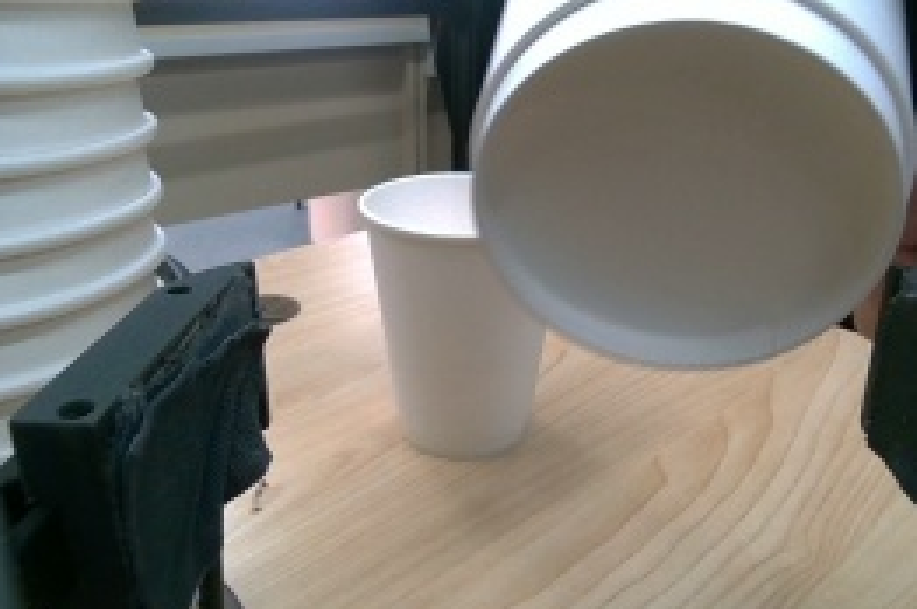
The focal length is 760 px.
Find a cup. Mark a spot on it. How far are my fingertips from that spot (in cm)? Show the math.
Where the fingertips would meet: pixel (554, 344), depth ≈ 11.4 cm
Cup: pixel (467, 337), depth ≈ 30.6 cm
Ahead = object depth - fingertip depth = 30.6 - 11.4 = 19.2 cm
Right of the fingertips ≈ -1.8 cm
Down from the fingertips ≈ 1.0 cm
Total distance = √(ahead² + right² + down²) = √(19.2² + (-1.8)² + 1.0²) = 19.3 cm
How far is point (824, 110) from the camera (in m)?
0.091
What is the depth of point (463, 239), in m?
0.282
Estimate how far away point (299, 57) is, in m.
1.750
